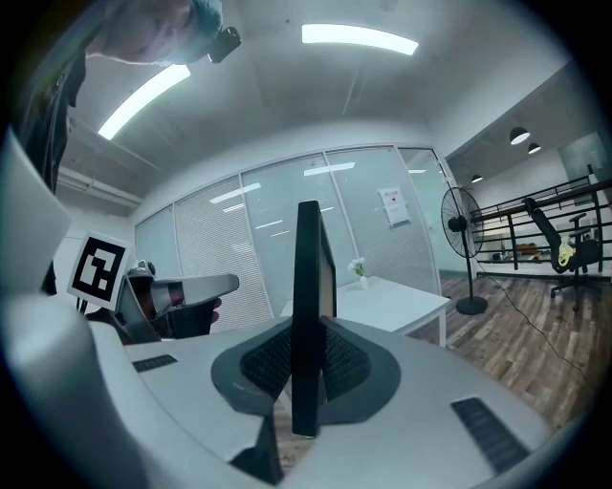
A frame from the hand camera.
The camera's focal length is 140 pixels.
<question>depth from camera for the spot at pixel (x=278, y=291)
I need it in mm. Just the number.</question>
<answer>1495</answer>
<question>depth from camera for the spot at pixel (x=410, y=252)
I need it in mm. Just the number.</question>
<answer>1564</answer>
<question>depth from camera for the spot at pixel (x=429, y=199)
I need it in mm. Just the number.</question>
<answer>1660</answer>
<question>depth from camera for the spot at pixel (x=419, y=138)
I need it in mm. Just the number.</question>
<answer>1699</answer>
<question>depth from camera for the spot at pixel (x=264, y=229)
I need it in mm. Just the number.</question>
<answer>1540</answer>
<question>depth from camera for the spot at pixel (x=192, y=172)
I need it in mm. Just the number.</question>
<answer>1582</answer>
